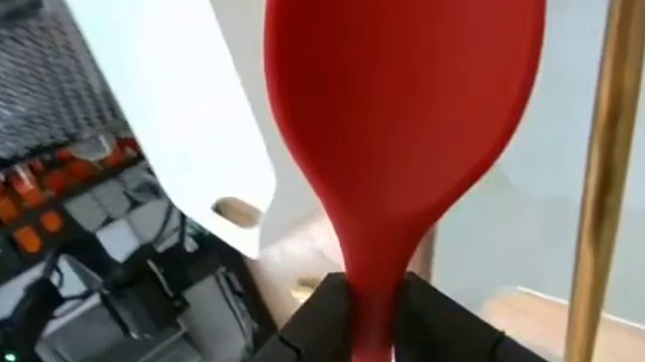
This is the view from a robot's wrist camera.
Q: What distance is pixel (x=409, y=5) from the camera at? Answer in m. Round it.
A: 0.09
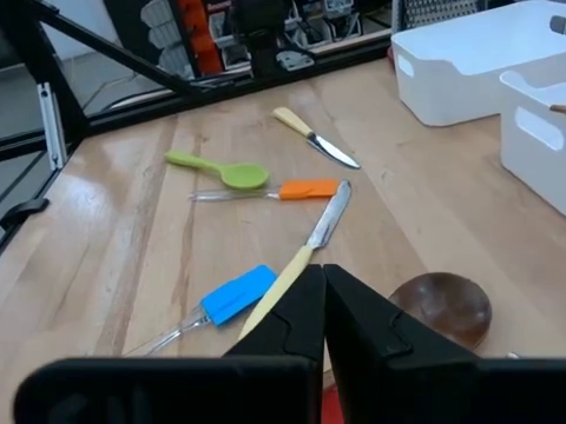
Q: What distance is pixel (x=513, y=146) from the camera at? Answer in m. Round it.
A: 0.33
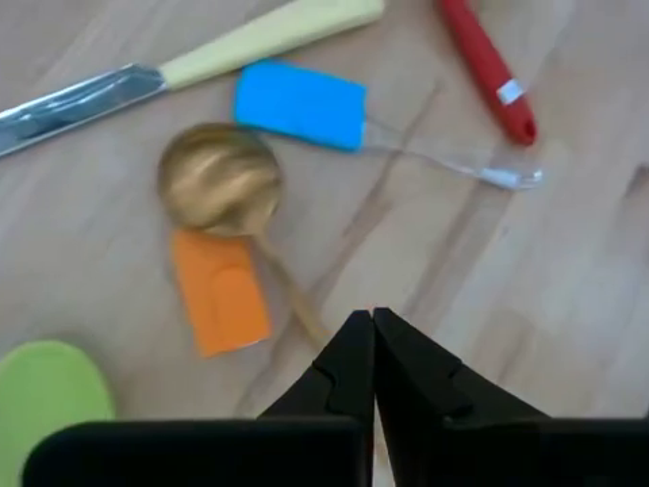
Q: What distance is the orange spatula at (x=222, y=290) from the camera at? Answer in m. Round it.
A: 0.19
